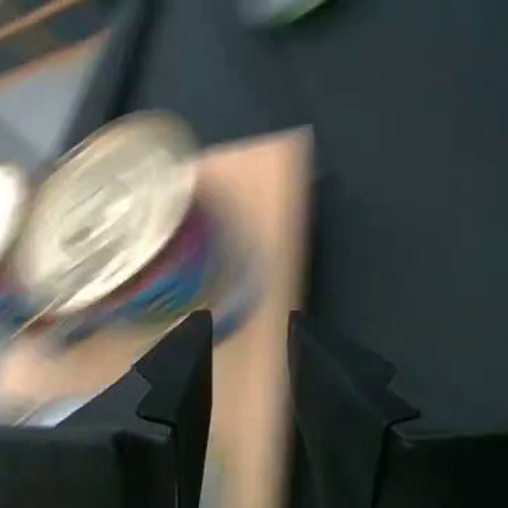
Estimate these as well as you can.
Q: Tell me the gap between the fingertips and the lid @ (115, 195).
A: The lid @ (115, 195) is 10.1 cm away.
